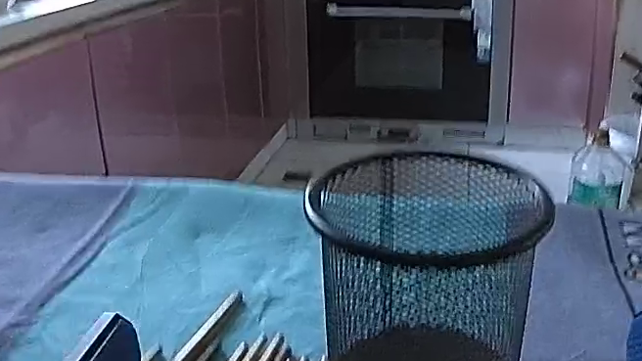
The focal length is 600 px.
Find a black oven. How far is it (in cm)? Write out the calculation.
Pixel: (400, 45)
Edges: (306, 46), (495, 46)
Size in the image = 495 − 306 = 189 px
True size ≈ 74.7 cm
Distance = focal length × true size ÷ size in the image = 600 × 74.7 ÷ 189 = 237.1 cm
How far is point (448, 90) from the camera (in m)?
2.383
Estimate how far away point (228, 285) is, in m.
0.318
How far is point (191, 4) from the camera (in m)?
1.522
